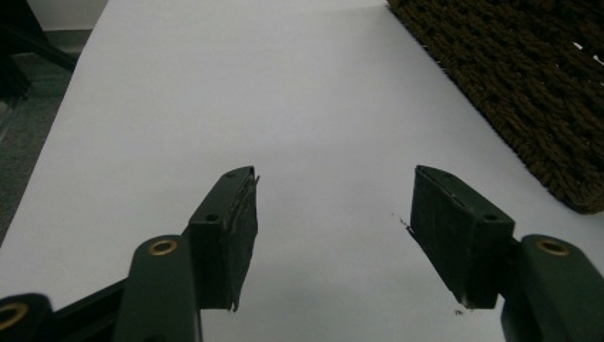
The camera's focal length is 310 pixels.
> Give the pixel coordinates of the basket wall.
(526, 91)
